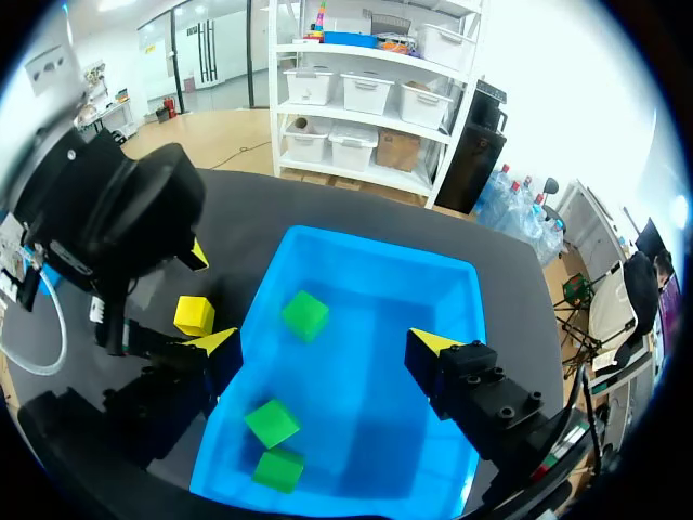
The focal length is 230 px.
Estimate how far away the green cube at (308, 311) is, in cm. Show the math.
Physical span ≈ 3.4 cm
Endpoints: (292, 332), (317, 300)
Span in pixels = √((317 - 292)² + (332 - 300)²) = 41 px
Depth = focal length · physical span / span in pixels = 230 · 3.4 / 41 = 19.1 cm
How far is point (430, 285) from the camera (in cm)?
19.9
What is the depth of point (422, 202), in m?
1.492
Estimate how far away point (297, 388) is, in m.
0.167
